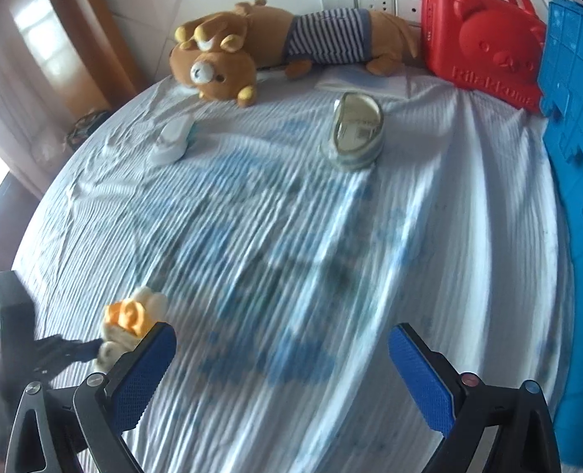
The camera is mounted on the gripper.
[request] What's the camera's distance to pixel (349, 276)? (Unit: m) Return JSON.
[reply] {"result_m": 0.226}
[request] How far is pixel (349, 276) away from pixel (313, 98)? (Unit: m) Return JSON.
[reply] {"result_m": 0.312}
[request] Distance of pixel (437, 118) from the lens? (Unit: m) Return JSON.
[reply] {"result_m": 0.324}
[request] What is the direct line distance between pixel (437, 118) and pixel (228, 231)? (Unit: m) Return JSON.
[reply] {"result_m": 0.349}
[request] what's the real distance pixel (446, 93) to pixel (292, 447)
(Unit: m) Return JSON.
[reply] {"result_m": 0.563}
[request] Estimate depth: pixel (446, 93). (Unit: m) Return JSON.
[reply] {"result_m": 0.362}
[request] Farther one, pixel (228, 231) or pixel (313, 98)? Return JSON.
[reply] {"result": "pixel (313, 98)"}
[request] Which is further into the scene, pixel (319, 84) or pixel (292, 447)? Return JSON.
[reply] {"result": "pixel (319, 84)"}
